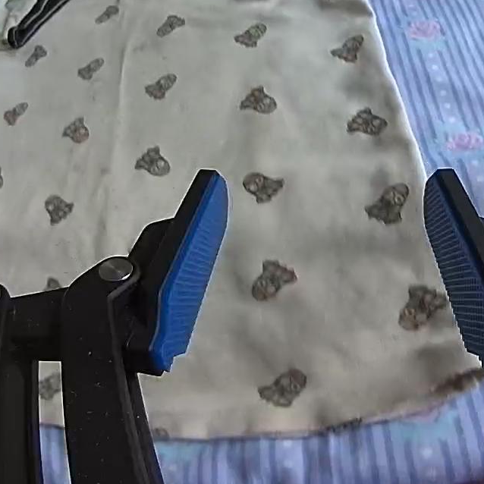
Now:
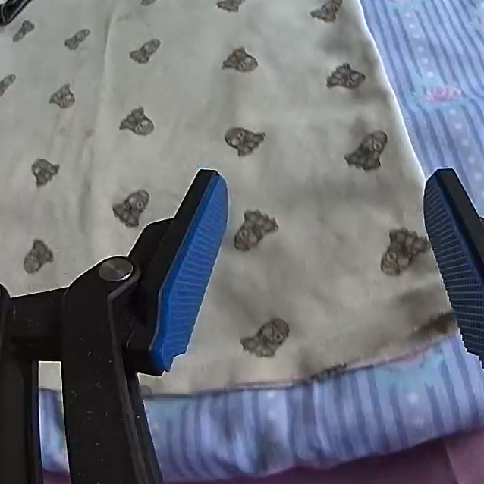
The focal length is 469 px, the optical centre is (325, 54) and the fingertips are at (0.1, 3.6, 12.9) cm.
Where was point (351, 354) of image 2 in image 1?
[368, 408]
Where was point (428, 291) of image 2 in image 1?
[446, 348]
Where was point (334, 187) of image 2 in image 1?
[353, 240]
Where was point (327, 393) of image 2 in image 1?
[343, 444]
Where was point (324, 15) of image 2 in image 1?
[345, 54]
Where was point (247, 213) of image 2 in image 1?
[265, 263]
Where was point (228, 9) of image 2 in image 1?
[246, 44]
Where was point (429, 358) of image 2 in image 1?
[444, 413]
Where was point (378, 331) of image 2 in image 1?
[395, 386]
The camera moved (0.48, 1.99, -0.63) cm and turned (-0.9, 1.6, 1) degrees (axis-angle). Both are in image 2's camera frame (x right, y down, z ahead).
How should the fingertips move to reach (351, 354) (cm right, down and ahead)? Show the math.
Same point in image 1: (368, 408)
Lens distortion: too large to triangulate
Depth by eye ≈ 15.0 cm
Right of the camera ≈ 1.0 cm
Down from the camera ≈ 11.3 cm
Offset = (right, down, depth) - fingertips = (1.0, 11.3, 15.0) - (0.1, 3.6, 12.9) = (0.9, 7.7, 2.1) cm
Between the fingers? no
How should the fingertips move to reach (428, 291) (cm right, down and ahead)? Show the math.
Same point in image 1: (446, 348)
Lens distortion: too large to triangulate
Depth by eye ≈ 16.6 cm
Right of the camera ≈ 4.1 cm
Down from the camera ≈ 9.4 cm
Offset = (right, down, depth) - fingertips = (4.1, 9.4, 16.6) - (0.1, 3.6, 12.9) = (4.0, 5.8, 3.7) cm
Between the fingers? no
